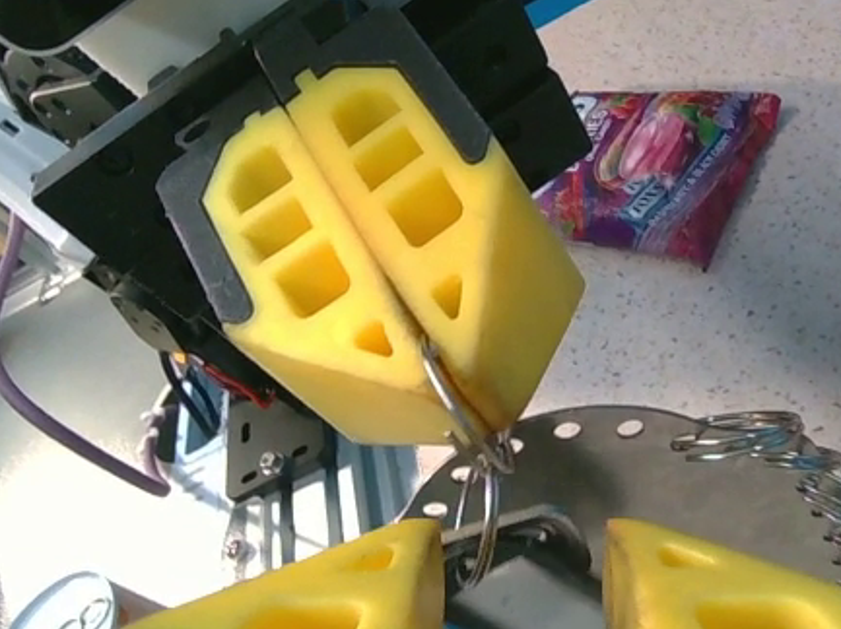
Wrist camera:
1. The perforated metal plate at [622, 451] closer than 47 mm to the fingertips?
Yep.
